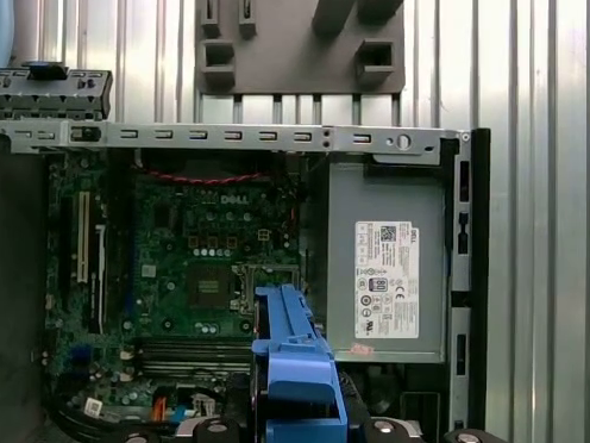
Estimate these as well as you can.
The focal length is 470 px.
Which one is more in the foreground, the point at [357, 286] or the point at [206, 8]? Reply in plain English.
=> Looks like the point at [357, 286].
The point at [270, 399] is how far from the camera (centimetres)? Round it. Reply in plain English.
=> 13 cm.
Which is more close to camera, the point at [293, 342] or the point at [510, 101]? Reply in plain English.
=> The point at [293, 342] is the nearer one.
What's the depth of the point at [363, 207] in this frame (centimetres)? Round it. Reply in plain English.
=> Somewhere near 32 cm.
